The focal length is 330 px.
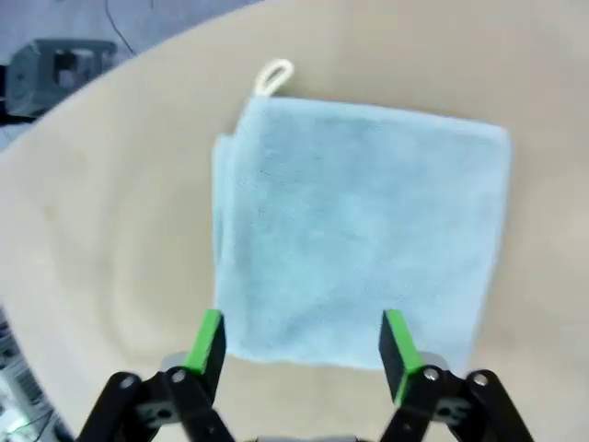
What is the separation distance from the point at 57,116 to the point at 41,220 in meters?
0.13

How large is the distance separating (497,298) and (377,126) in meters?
0.15

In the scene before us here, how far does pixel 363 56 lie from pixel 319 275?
14.9cm

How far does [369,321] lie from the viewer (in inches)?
9.07

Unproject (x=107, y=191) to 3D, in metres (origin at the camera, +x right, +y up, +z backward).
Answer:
(-0.172, 0.035, -0.268)

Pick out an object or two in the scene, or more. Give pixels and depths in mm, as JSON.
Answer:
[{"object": "towel", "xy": [364, 226], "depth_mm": 215}]

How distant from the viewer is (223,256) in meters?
0.23

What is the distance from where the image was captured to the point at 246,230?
0.22 metres

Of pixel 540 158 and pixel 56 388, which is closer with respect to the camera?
pixel 540 158

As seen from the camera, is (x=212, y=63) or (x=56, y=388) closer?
(x=212, y=63)

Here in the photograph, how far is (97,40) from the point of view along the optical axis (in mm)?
1065

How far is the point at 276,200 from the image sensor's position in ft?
0.71

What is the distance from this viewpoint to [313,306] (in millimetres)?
234

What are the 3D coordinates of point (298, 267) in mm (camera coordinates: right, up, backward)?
(2, -26, -228)

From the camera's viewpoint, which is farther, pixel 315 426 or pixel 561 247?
pixel 315 426

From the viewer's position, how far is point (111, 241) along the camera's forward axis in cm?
28.3

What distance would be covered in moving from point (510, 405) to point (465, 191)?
0.483 feet

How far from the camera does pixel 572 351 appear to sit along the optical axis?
202 millimetres
